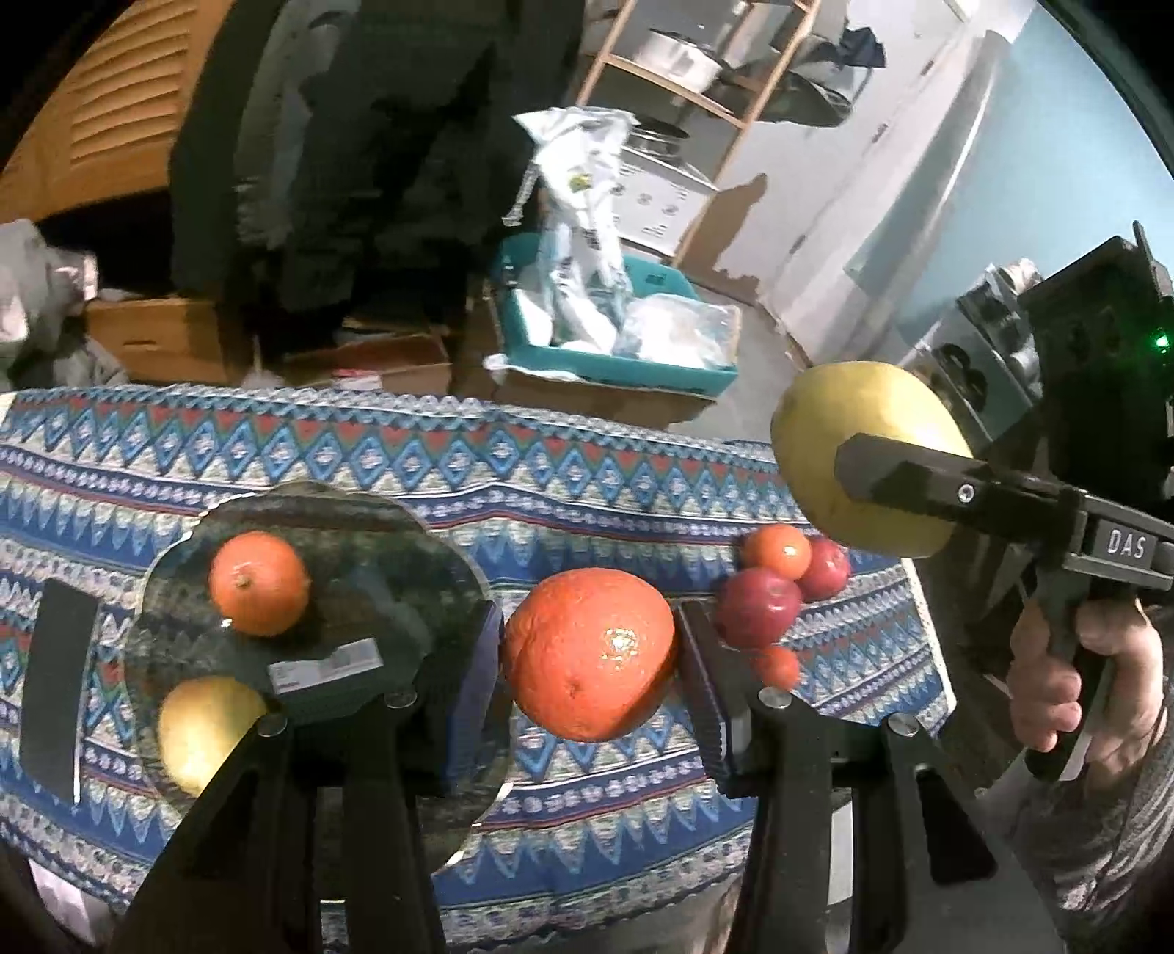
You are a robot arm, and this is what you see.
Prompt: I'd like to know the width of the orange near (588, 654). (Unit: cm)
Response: I'd put it at 4.2 centimeters.

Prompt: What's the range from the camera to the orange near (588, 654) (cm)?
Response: It's 9.7 centimeters away.

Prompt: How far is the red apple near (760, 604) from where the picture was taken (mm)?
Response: About 339 millimeters from the camera.

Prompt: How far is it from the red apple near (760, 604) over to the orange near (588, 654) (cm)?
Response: About 28.6 centimeters, straight-line.

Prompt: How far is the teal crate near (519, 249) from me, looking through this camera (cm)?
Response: About 56.8 centimeters from the camera.

